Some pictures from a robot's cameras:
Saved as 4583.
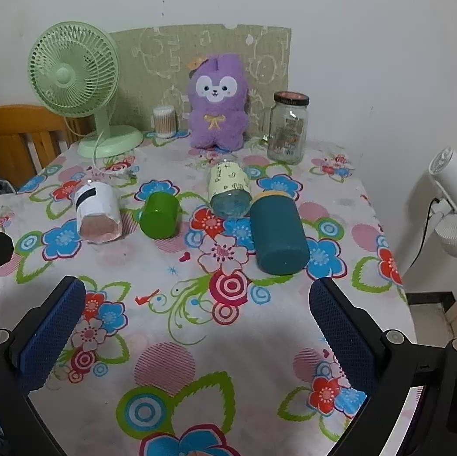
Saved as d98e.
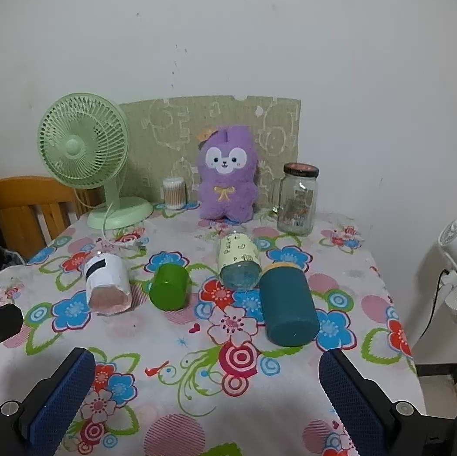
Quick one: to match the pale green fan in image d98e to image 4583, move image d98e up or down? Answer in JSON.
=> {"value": "up"}
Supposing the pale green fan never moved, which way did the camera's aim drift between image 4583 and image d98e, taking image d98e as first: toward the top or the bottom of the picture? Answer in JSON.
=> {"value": "the bottom"}
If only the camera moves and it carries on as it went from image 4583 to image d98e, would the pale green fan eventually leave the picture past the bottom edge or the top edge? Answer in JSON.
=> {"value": "the bottom edge"}
